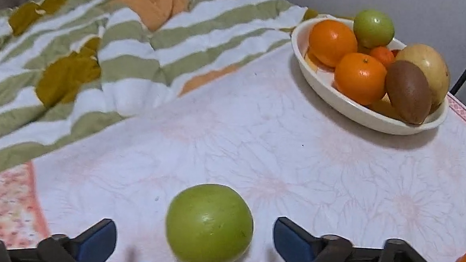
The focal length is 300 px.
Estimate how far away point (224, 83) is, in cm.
31.3
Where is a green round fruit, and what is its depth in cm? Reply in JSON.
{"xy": [210, 222], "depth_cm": 15.8}
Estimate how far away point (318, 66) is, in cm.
31.2
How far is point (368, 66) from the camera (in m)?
0.247
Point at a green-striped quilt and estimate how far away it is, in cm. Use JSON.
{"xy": [25, 81], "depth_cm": 57.8}
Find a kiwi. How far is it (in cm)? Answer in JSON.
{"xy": [406, 82], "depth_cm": 21.0}
